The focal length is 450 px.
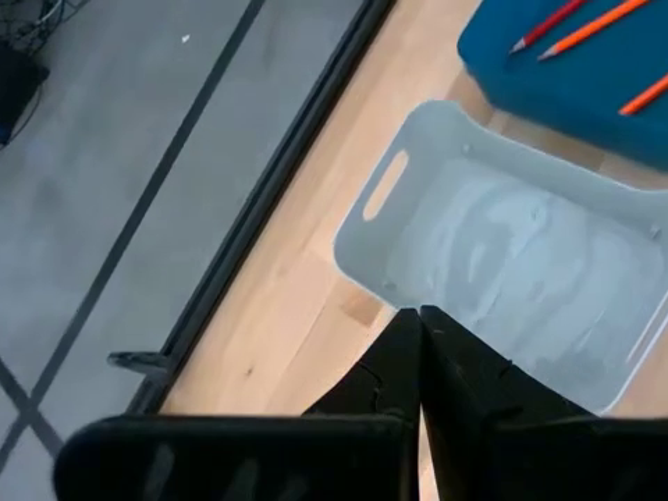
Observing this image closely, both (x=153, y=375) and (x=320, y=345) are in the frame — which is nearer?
(x=320, y=345)

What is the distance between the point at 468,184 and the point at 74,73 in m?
2.449

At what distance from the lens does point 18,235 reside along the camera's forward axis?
2149 mm

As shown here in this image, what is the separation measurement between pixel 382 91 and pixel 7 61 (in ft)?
8.273

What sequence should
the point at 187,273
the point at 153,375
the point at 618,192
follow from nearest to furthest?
the point at 618,192 → the point at 153,375 → the point at 187,273

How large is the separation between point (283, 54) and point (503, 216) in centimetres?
152.2

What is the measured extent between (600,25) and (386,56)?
18.3 cm

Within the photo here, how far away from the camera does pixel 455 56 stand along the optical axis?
39.3 centimetres

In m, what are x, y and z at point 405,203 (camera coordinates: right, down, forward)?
(0.058, -0.037, 0.357)

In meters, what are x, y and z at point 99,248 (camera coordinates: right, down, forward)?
(-0.932, -0.007, 1.876)

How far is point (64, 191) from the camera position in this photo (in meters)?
2.070

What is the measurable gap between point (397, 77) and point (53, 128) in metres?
2.302

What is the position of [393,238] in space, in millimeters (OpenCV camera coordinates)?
(49, -10, 366)

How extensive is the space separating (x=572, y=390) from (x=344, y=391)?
28.5 centimetres

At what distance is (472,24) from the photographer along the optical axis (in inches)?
12.53

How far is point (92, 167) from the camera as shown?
79.59 inches

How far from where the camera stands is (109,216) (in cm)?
189.5

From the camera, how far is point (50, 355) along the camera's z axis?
185.7 cm

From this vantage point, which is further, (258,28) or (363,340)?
(258,28)

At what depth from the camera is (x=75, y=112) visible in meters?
2.171

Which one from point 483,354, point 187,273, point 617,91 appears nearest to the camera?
point 483,354

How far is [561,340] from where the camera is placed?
0.300 metres

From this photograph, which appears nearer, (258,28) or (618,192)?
(618,192)
